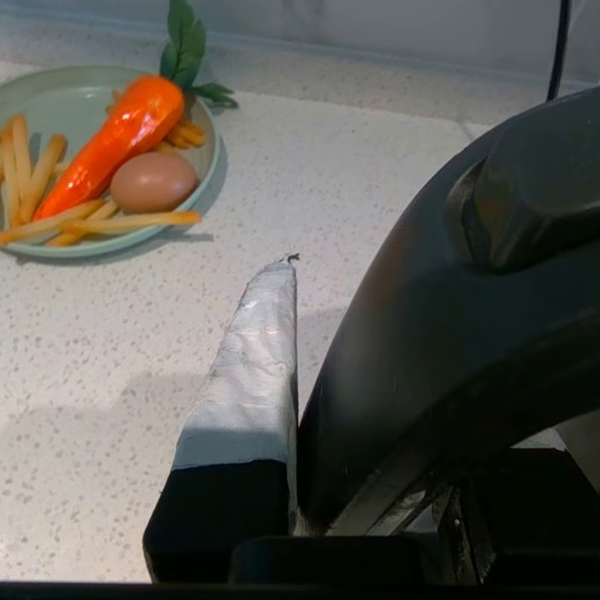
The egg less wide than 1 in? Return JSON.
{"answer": false}

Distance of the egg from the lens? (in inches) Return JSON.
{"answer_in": 14.3}

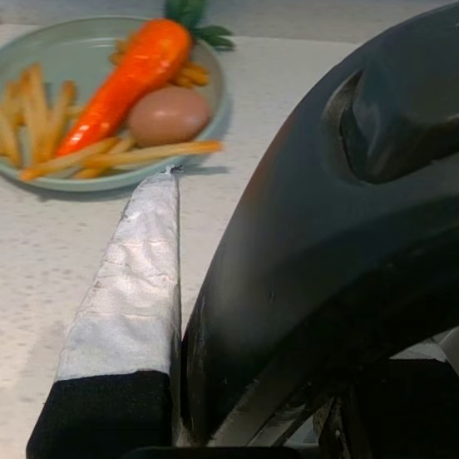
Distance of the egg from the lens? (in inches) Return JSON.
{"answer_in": 14.5}

